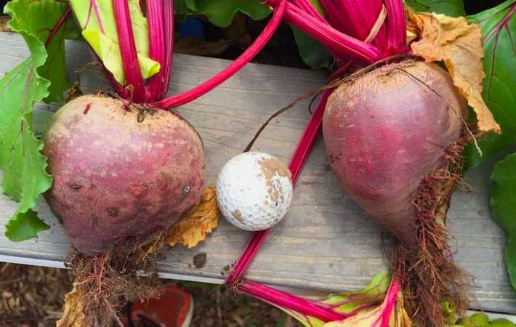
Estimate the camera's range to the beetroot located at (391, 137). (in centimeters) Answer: 40.7 centimeters
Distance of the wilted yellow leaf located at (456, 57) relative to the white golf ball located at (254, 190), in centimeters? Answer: 12.8 centimeters
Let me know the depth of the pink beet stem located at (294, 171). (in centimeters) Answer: 45.6 centimeters
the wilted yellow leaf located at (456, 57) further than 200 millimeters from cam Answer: Yep
